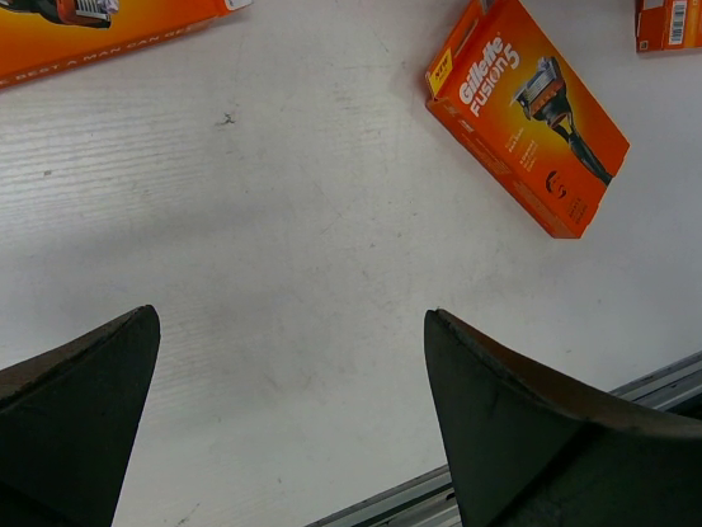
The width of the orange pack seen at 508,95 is 10.5 cm.
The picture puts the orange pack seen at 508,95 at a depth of 36.6 cm.
